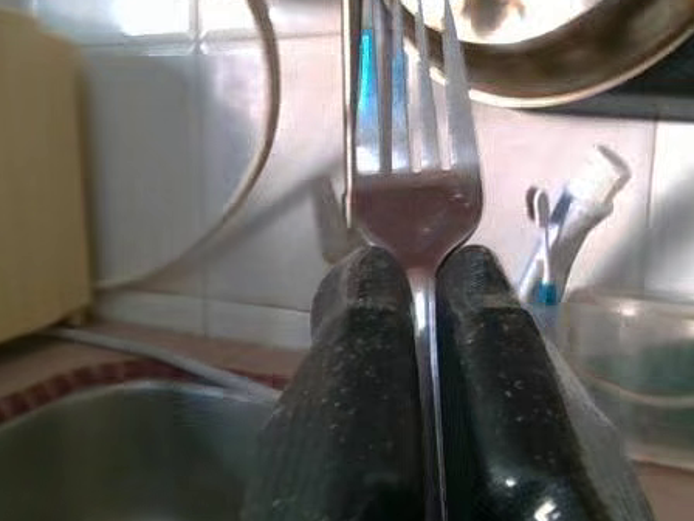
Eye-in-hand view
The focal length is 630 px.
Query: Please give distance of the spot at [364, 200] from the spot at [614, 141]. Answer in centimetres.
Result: approximately 39.1 centimetres
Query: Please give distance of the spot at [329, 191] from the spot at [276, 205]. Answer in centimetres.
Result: approximately 11.2 centimetres
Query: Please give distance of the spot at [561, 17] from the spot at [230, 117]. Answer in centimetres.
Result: approximately 30.6 centimetres
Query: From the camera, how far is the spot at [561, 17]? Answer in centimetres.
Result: approximately 36.4 centimetres
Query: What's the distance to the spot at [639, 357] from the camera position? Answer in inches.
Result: approximately 13.9 inches
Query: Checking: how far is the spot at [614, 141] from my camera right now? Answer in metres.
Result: approximately 0.445 metres
